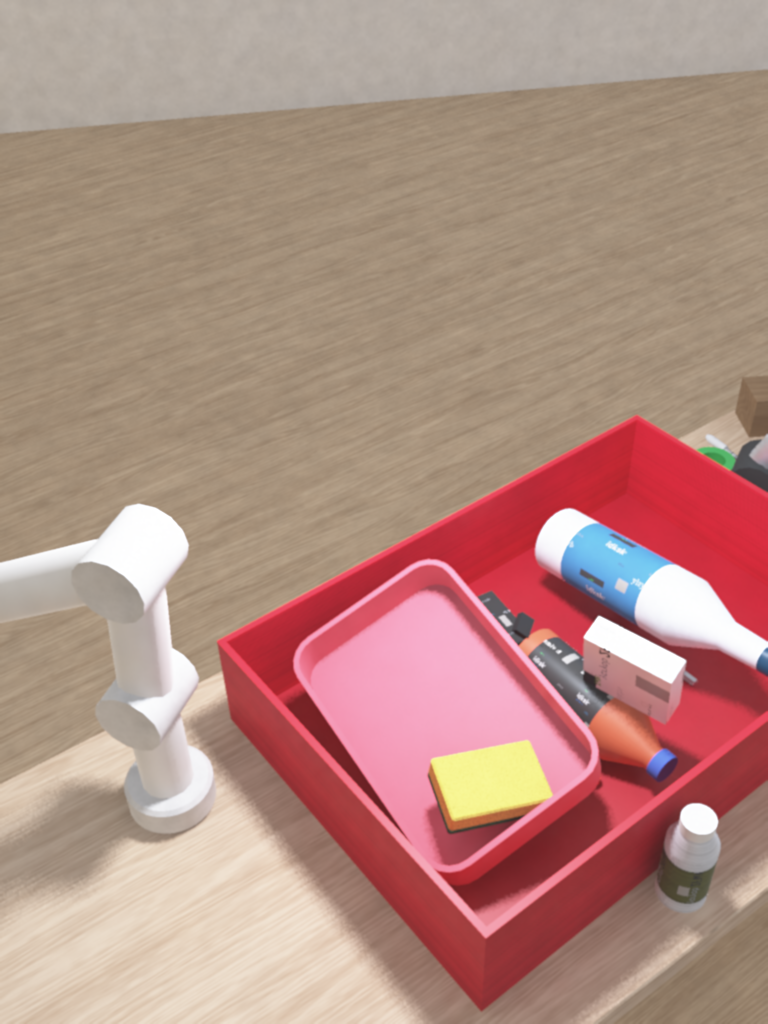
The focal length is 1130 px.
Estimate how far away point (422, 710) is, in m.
1.12
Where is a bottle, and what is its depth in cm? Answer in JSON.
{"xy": [599, 708], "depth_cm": 110.3}
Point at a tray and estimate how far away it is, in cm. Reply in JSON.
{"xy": [441, 700], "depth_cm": 112.6}
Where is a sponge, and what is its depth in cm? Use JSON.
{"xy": [488, 786], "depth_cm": 101.9}
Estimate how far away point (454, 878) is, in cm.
101.0
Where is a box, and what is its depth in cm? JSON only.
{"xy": [633, 670], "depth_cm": 104.6}
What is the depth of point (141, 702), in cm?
97.4
